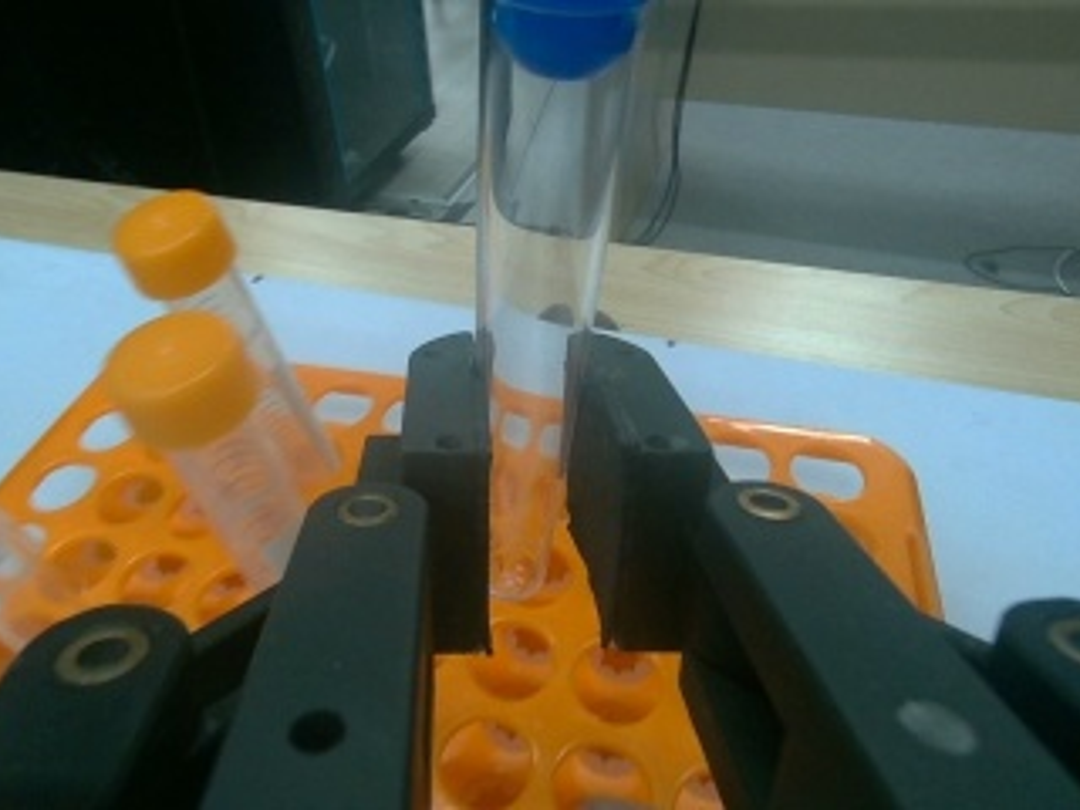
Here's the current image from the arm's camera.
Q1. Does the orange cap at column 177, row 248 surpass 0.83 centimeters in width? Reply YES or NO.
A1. YES

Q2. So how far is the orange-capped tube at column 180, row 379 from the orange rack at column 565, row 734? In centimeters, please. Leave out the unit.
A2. 10.1

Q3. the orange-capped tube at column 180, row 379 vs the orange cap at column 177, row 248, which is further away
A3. orange cap

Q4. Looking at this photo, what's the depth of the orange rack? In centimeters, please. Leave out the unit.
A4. 14.6

